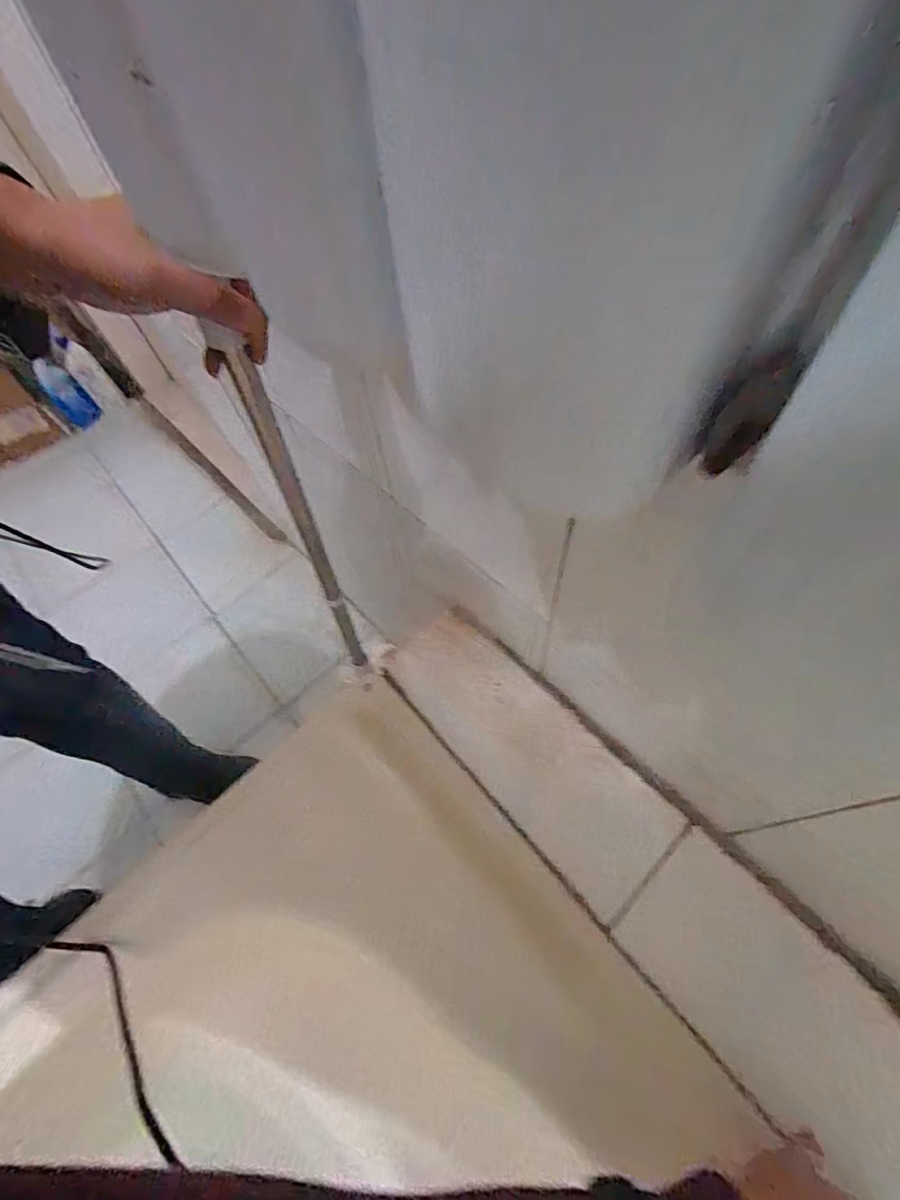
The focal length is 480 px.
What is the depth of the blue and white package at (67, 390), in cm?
138.0
